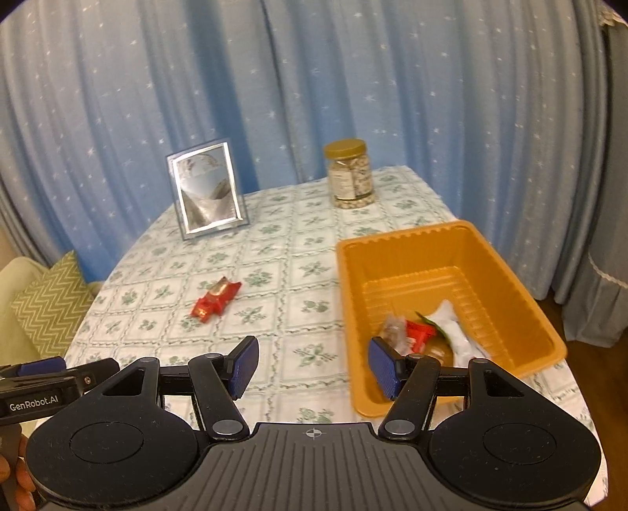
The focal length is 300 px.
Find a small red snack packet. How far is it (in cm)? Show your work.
Location: (221, 293)
Edge pixels: (200, 321), (228, 280)
Size in pixels = √((228 - 200)² + (321 - 280)²) = 50 px
Physical size ≈ 7.9 cm
Distance = focal length × physical size / size in pixels = 300 × 7.9 / 50 = 47.4 cm
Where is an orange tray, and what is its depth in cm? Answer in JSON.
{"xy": [400, 272], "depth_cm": 43.0}
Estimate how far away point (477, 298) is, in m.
0.362
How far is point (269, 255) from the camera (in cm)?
54.8
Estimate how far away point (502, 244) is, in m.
1.094
